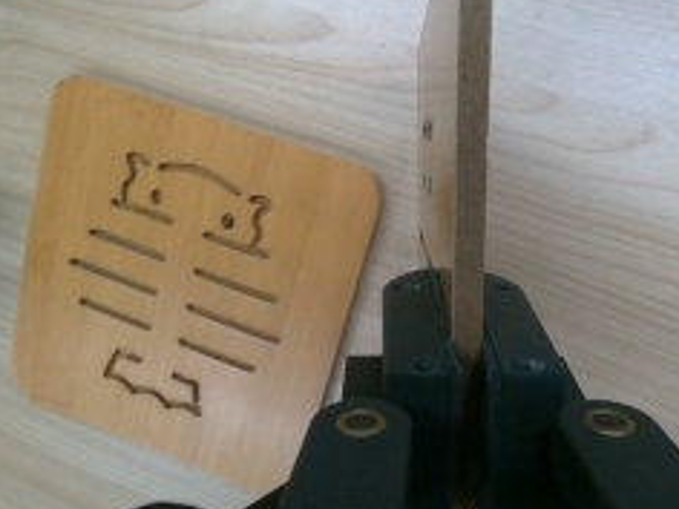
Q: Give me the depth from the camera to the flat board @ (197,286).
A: 25.0 cm
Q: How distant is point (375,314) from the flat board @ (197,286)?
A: 7.1 cm
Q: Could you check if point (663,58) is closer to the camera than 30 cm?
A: Yes
